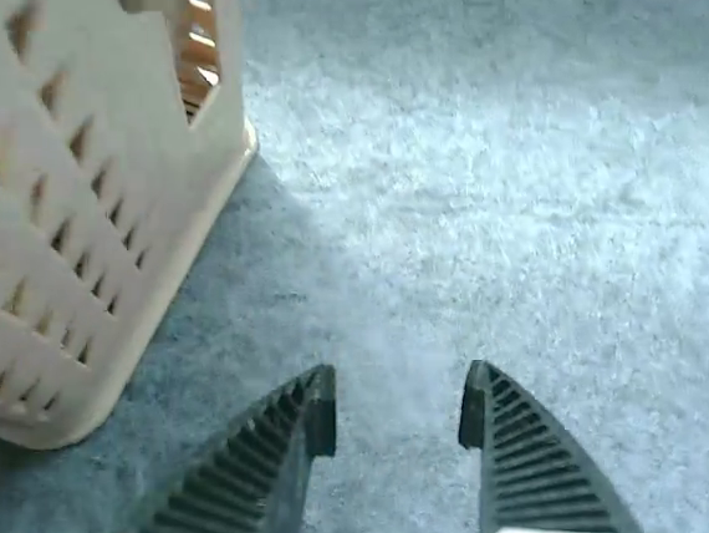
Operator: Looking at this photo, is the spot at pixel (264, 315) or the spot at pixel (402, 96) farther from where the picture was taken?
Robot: the spot at pixel (402, 96)
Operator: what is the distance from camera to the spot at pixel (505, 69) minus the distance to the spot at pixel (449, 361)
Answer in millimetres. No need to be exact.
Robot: 56 millimeters
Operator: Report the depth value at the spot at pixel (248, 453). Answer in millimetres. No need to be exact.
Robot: 99 millimeters
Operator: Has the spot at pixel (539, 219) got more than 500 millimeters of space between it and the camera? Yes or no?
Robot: no
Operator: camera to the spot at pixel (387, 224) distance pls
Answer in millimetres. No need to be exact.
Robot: 223 millimeters
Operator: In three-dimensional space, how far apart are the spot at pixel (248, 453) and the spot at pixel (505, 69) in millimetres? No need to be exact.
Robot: 223 millimeters
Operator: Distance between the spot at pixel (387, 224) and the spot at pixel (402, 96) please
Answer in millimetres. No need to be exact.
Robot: 64 millimeters
